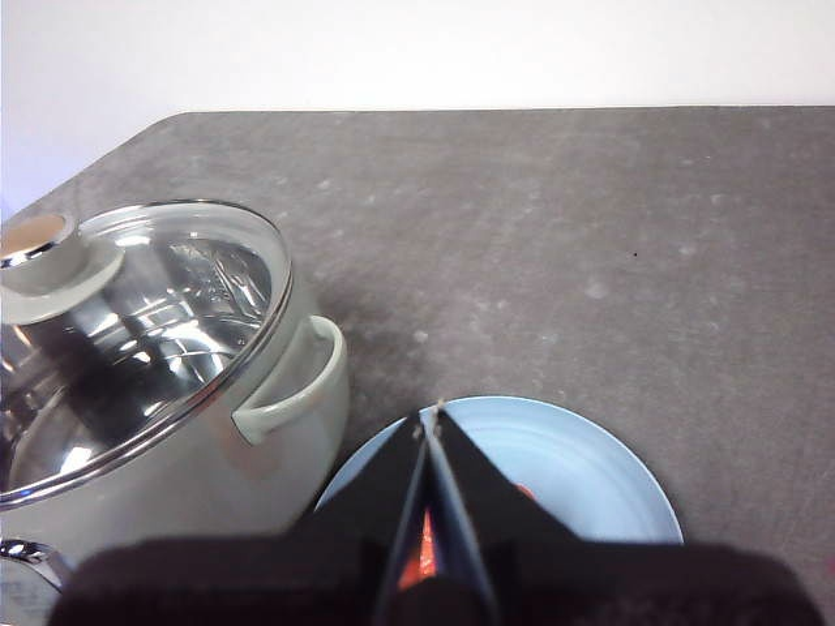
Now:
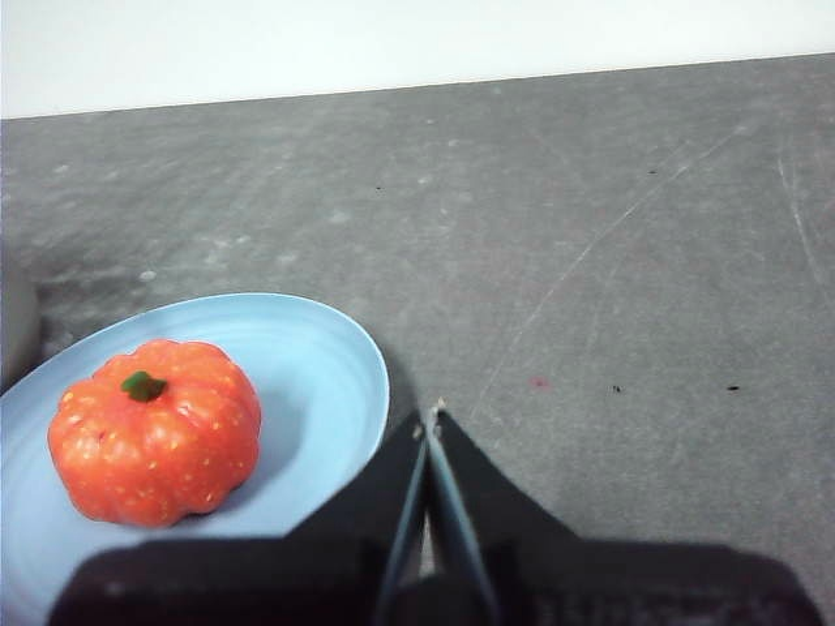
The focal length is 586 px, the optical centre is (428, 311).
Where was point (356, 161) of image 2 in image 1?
[608, 212]
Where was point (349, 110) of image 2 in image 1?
[593, 135]
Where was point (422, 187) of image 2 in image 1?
[685, 260]
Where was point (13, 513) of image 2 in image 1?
hidden
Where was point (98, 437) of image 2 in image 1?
hidden
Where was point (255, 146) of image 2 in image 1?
[500, 178]
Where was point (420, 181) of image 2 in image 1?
[682, 252]
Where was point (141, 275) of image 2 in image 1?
[414, 335]
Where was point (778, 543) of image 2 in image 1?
out of view
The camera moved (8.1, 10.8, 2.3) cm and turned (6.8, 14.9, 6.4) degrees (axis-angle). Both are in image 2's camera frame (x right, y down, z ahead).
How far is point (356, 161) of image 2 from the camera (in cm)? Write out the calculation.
Same point in image 1: (608, 212)
Lens distortion: small
Without the rotation = (608, 212) rotated by (-6.8, -14.9, -6.4) degrees = (442, 275)
Shift in y = 275 - 161 = 114 px
Pixels from centre = 275 - 311 = -36 px
Depth = (focal length * move down - pixels from centre * move ahead) / shift = (586 * 10.8 - (-36) * 2.3) / 114 = (6328.8 - (-82.8)) / 114 = 6411.6 / 114 = 56.2 cm
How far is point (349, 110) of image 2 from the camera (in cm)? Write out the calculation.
Same point in image 1: (593, 135)
Lens distortion: small
Without the rotation = (593, 135) rotated by (-6.8, -14.9, -6.4) degrees = (419, 205)
Shift in y = 205 - 110 = 95 px
Pixels from centre = 205 - 311 = -106 px
Depth = (focal length * move down - pixels from centre * move ahead) / shift = (586 * 10.8 - (-106) * 2.3) / 95 = (6328.8 - (-243.8)) / 95 = 6572.6 / 95 = 69.2 cm
